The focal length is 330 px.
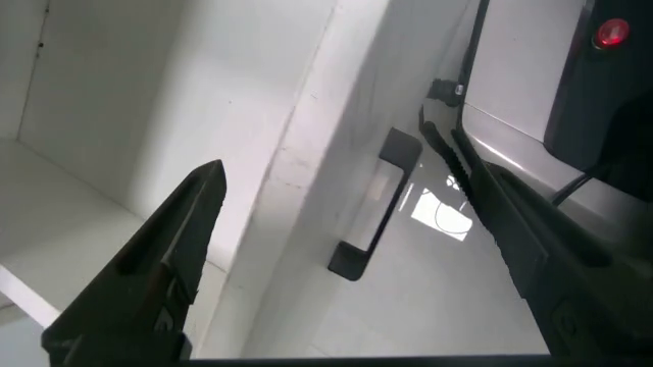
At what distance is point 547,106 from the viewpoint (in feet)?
1.209

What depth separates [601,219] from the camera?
355 mm

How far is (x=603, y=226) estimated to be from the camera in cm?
35.3

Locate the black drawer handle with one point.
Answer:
(401, 150)

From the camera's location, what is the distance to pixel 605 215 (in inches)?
13.96

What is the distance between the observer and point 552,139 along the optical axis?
14.59 inches
